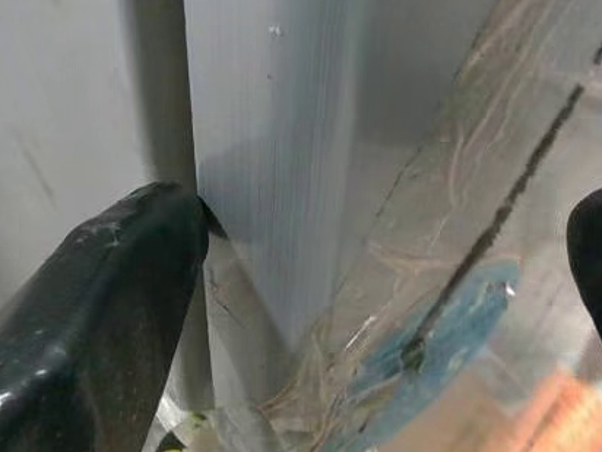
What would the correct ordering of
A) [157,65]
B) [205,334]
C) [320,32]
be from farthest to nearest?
[205,334] → [157,65] → [320,32]

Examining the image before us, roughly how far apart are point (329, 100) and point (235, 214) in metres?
0.028

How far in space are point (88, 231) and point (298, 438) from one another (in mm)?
72

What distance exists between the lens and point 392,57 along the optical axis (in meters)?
0.076

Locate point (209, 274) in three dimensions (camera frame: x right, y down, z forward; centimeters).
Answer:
(-1.6, 0.8, 10.9)

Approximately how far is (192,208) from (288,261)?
0.017 meters

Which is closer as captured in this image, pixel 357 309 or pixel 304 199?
pixel 304 199

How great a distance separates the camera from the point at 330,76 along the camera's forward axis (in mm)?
73

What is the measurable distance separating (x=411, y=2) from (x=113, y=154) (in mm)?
63

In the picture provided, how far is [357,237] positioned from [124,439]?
0.043 metres

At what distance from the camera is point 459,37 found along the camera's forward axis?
81 millimetres

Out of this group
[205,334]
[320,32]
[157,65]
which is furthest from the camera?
[205,334]

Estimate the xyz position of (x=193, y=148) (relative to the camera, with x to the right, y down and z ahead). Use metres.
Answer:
(-0.018, -0.013, 0.101)

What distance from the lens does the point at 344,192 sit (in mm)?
87

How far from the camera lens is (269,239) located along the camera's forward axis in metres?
0.094

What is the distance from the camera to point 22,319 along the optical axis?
0.065m

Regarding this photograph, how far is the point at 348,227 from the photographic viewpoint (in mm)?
93

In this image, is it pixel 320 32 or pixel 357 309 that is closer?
pixel 320 32

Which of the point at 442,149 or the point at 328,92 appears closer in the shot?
the point at 328,92

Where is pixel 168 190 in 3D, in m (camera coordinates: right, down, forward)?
(-0.020, -0.005, 0.091)

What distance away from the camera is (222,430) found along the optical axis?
137 mm

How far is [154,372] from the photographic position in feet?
0.279
